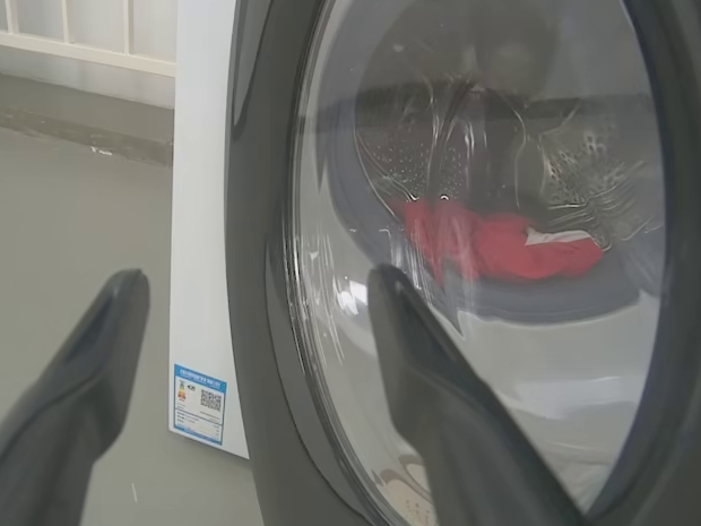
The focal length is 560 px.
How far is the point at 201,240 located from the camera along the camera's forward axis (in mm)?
523

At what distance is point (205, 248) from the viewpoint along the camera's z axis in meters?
0.527

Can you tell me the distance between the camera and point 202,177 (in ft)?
1.589

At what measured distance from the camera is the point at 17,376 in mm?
720

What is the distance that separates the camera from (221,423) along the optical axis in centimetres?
65.7

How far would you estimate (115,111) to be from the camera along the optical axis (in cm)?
124.8
